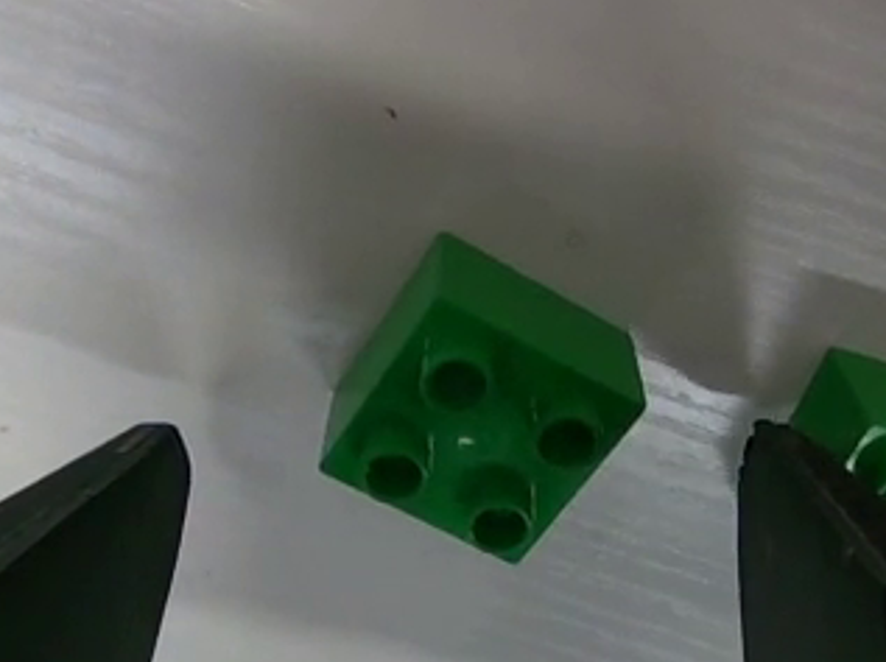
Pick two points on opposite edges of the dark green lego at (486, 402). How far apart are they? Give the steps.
Actual size ≈ 3.4 cm
Endpoints: (423, 518), (549, 291)
Size in pixels = √((549 − 423)² + (518 − 291)²) = 260 px
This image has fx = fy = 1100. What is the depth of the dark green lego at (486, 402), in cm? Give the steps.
Depth = focal length × actual size ÷ size in pixels = 1100 × 3.4 ÷ 260 = 14.4 cm
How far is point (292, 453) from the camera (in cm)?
16.5
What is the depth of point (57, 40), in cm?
13.6
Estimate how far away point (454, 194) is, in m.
0.145
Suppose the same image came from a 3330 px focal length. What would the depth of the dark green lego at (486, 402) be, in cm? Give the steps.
Depth = focal length × actual size ÷ size in pixels = 3330 × 3.4 ÷ 260 = 43.5 cm
